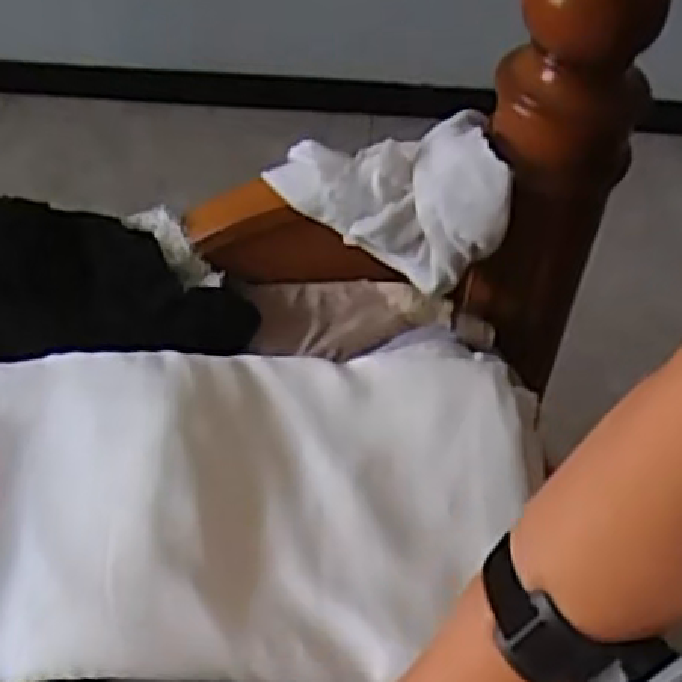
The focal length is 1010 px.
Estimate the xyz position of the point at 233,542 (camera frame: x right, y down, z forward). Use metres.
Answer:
(-0.071, 0.131, 0.663)

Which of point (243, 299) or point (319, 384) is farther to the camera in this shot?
point (243, 299)

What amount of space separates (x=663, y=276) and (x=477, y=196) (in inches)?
34.93

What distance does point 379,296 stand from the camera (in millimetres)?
915

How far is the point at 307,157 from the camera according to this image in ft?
2.935

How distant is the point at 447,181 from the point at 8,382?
0.380 meters

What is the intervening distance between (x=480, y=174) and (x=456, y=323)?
156 mm

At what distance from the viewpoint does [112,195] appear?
199.1cm

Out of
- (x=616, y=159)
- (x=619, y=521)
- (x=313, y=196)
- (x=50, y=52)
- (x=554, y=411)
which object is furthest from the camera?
(x=50, y=52)

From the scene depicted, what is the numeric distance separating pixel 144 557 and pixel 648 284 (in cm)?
114.2

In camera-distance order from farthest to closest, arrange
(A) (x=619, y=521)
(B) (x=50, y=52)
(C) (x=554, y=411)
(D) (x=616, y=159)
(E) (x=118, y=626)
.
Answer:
(B) (x=50, y=52)
(C) (x=554, y=411)
(D) (x=616, y=159)
(E) (x=118, y=626)
(A) (x=619, y=521)

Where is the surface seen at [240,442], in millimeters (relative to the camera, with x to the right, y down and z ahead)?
(-70, 71, 710)

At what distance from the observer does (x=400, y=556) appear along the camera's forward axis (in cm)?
68.4

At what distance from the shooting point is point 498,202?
0.815 meters

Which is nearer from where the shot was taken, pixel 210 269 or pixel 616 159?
pixel 616 159

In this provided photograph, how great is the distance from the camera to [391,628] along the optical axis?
0.654 meters

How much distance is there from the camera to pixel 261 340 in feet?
2.891

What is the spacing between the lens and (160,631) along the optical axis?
625mm

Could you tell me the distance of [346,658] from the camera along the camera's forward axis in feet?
2.102

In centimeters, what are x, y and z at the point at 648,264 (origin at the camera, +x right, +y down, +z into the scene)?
(48.3, -12.1, 161.5)

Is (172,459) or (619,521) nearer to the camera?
(619,521)

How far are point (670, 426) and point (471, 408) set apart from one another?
33.8 centimetres

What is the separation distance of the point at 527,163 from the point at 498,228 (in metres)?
0.058
